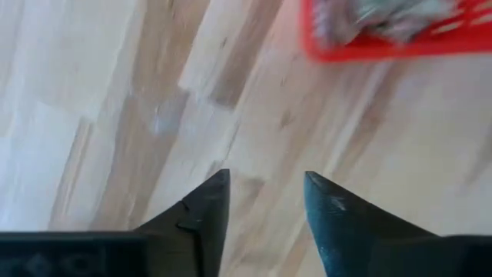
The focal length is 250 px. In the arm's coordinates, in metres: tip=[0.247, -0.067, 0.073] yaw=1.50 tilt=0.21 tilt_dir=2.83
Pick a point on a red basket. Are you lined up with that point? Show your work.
Red basket: pixel (460, 35)
Spot straight below the gripper: (256, 151)
Error right in the image ≈ 0.143 m
Error up in the image ≈ 0.084 m
Image right, in the arm's axes = (cos(yaw), sin(yaw)) = (cos(1.50), sin(1.50)) = (0.071, 0.997)
Image up, in the arm's axes = (-sin(yaw), cos(yaw)) = (-0.997, 0.071)
Move = error right × image right + error up × image up = 0.143 × (0.071, 0.997) + 0.084 × (-0.997, 0.071) = (-0.074, 0.149) m
Goal = tip + move = (0.247, -0.067) + (-0.074, 0.149) = (0.173, 0.082) m
Distance to move = √((-0.074)² + 0.149²) = 0.166 m
Lined up (within 0.02 m)? 0.166 ≥ 0.02, so no
